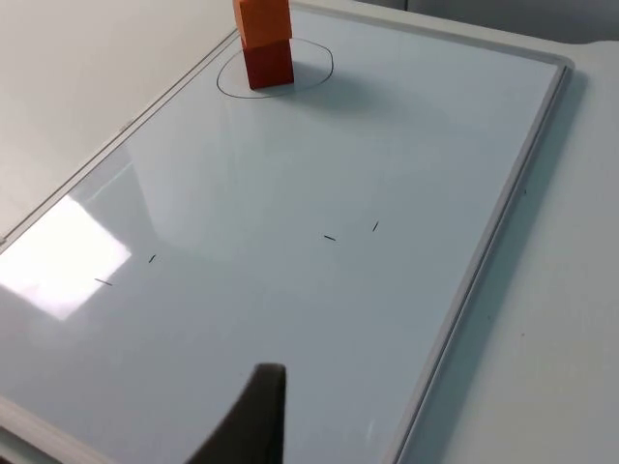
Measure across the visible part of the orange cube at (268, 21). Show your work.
Actual span ≈ 5.3 cm
Endpoints: (237, 25), (289, 19)
Span in pixels = √((289 − 237)² + (25 − 19)²) = 52 px
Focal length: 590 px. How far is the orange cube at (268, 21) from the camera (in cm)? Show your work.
Distance = focal length × actual span / span in pixels = 590 × 5.3 / 52 = 60.1 cm
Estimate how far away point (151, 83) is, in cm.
67.7
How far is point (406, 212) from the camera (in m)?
0.516
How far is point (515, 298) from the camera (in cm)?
45.9
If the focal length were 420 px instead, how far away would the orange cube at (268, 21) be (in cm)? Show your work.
Distance = focal length × actual span / span in pixels = 420 × 5.3 / 52 = 42.8 cm
